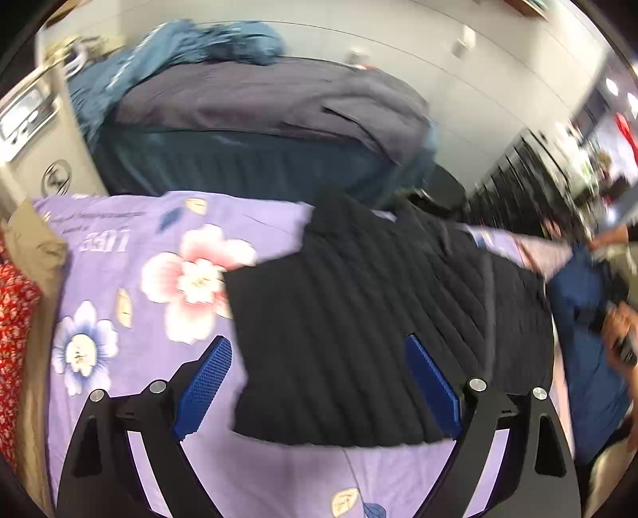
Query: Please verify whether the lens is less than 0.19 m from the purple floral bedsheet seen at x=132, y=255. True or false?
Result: False
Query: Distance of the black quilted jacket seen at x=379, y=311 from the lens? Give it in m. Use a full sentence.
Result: From where the picture was taken, the black quilted jacket seen at x=379, y=311 is about 0.276 m away.
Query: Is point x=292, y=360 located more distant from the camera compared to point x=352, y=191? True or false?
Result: False
